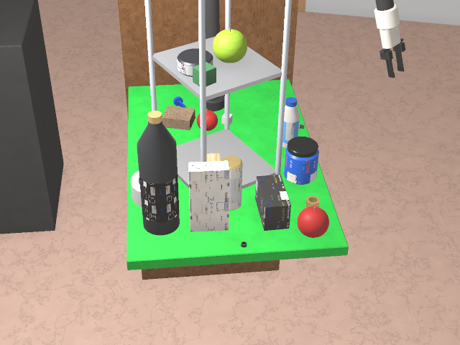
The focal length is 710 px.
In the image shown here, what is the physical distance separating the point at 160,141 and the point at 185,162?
363mm

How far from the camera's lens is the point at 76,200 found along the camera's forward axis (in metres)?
3.153

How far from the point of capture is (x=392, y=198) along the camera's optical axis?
125.38 inches

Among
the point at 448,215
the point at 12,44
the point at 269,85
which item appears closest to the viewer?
the point at 269,85

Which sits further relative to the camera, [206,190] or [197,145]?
[197,145]

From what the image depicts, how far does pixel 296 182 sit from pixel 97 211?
4.779 feet

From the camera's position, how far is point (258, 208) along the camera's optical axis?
5.802 ft

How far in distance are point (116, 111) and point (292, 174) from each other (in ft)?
6.807

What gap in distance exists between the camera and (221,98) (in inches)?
84.11

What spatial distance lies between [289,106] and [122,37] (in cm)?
58.2

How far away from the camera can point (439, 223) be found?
3054 millimetres

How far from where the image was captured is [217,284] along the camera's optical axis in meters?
2.749

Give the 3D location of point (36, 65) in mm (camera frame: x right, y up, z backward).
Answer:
(-747, 414, -2754)

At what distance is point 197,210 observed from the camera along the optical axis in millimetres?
1666

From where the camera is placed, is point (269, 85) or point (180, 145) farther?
point (269, 85)

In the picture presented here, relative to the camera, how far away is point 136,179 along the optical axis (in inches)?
70.49

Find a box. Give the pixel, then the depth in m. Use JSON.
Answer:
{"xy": [179, 117], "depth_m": 2.050}

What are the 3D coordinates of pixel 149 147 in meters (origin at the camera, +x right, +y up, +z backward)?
(-0.174, 0.054, -1.555)
